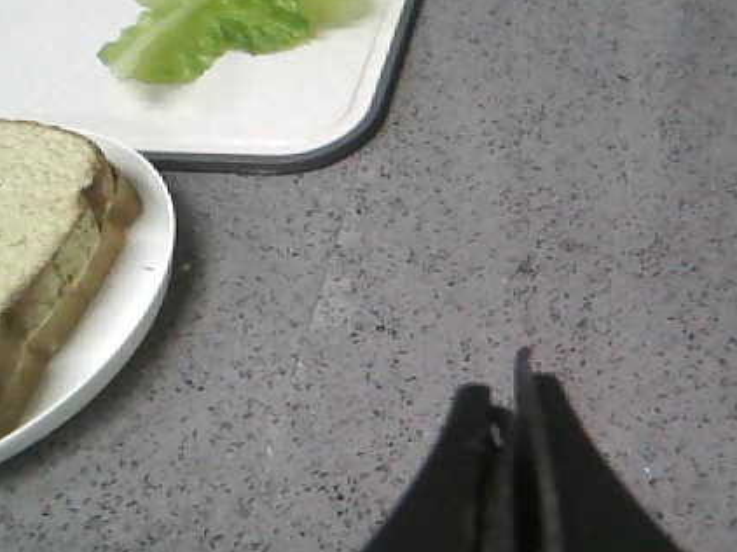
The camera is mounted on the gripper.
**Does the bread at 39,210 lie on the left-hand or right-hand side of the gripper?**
left

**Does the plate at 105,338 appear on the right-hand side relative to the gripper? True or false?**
false

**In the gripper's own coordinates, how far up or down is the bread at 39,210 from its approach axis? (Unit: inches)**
down: 1.9 inches

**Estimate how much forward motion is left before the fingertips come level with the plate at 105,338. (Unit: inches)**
approximately 8.0 inches

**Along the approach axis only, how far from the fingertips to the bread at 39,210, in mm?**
approximately 222 millimetres

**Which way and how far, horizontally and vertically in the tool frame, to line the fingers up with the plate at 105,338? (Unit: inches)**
left: 6.2 inches; down: 3.8 inches

